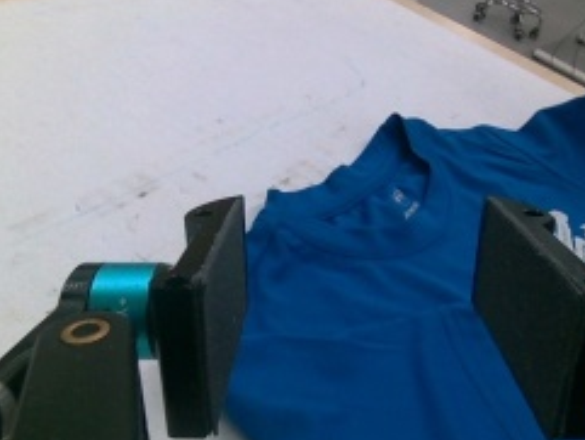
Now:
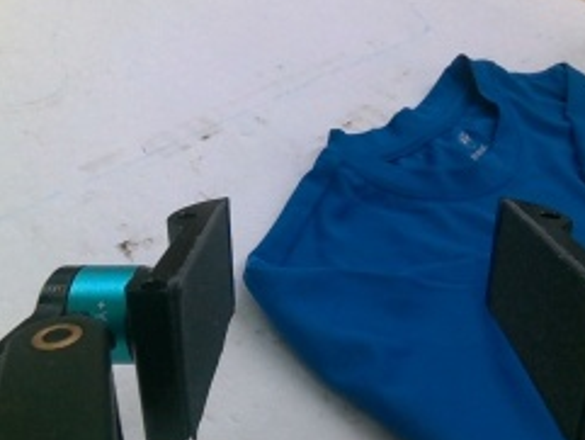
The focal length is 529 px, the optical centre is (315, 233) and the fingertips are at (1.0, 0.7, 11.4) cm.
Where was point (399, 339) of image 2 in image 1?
[334, 404]
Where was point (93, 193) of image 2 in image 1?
[22, 255]
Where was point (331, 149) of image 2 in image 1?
[268, 209]
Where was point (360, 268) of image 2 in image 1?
[297, 332]
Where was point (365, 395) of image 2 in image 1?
out of view
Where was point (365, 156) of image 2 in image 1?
[302, 216]
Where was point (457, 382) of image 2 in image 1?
out of view
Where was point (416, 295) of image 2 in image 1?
[350, 358]
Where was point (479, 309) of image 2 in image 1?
[411, 369]
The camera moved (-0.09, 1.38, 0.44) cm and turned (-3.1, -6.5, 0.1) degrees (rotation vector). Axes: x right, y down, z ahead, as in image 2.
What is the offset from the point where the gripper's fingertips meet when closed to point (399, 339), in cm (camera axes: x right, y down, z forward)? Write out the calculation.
In image 1: (334, 404)
Lens distortion: small
With the camera's turn undone = (334, 404) rotated by (3.1, 6.5, -0.1) degrees = (394, 374)
Disparity in y = 374 - 339 = 35 px
Pixels from centre = 374 - 233 = 141 px
Depth = (focal length * move down - pixels from centre * move ahead) / disparity = (529 * 1.38 - 141 * 0.44) / 35 = (730.02 - 62.04) / 35 = 667.98 / 35 = 19.1 cm
Right of the camera = (x - centre x) * depth / focal length = (399 - 315) * 19.1 / 529 = 3.0 cm
Down from the camera = (y - centre y) * depth / focal length = (339 - 233) * 19.1 / 529 = 3.8 cm
From the fingertips = (right, down, depth) - fingertips = (3.0, 3.8, 19.1) - (1.0, 0.7, 11.4) = (2.0, 3.1, 7.7) cm
Would closing now pinch that exact spot? no
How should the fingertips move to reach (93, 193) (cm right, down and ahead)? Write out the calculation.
In image 1: (22, 255)
Lens distortion: small
With the camera's turn undone = (22, 255) rotated by (3.1, 6.5, -0.1) degrees = (96, 226)
Disparity in y = 226 - 193 = 33 px
Pixels from centre = 226 - 233 = -7 px
Depth = (focal length * move down - pixels from centre * move ahead) / disparity = (529 * 1.38 - (-7) * 0.44) / 33 = (730.02 - (-3.08)) / 33 = 733.1 / 33 = 22.2 cm
Right of the camera = (x - centre x) * depth / focal length = (93 - 315) * 22.2 / 529 = -9.3 cm
Down from the camera = (y - centre y) * depth / focal length = (193 - 233) * 22.2 / 529 = -1.7 cm
From the fingertips = (right, down, depth) - fingertips = (-9.3, -1.7, 22.2) - (1.0, 0.7, 11.4) = (-10.3, -2.4, 10.8) cm
Would closing now pinch that exact spot? no
